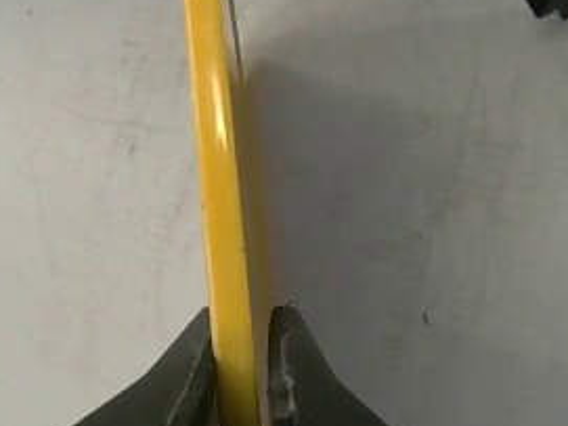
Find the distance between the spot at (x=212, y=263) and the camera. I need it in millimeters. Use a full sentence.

The spot at (x=212, y=263) has a depth from the camera of 117mm.

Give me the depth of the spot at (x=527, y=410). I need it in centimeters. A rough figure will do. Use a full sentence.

The estimated depth of the spot at (x=527, y=410) from the camera is 25cm.

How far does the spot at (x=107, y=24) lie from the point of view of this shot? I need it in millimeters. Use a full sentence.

Seen from the camera, the spot at (x=107, y=24) lies at a depth of 407mm.

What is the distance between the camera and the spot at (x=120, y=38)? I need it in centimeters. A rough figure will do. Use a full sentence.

Measured from the camera, the spot at (x=120, y=38) is 40cm away.

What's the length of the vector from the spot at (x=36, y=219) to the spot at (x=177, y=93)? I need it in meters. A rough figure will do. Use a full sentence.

The spot at (x=36, y=219) and the spot at (x=177, y=93) are 0.12m apart.

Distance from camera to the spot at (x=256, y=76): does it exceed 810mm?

No.

